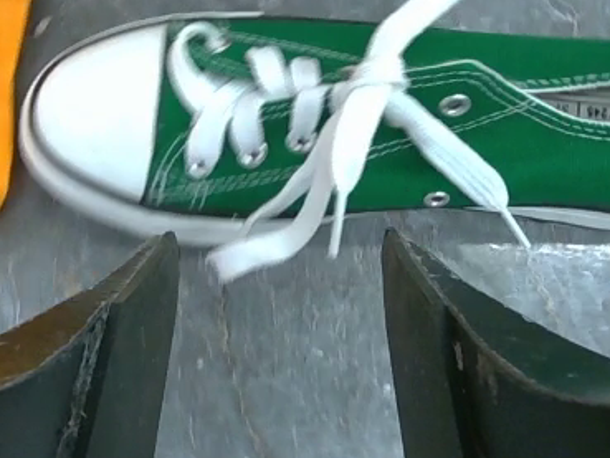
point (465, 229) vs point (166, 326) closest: Point (166, 326).
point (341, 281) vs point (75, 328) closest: Point (75, 328).
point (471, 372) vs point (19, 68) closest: Point (471, 372).
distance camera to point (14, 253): 10.4 inches.
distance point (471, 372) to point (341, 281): 6.8 inches.
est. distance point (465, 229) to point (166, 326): 6.0 inches.
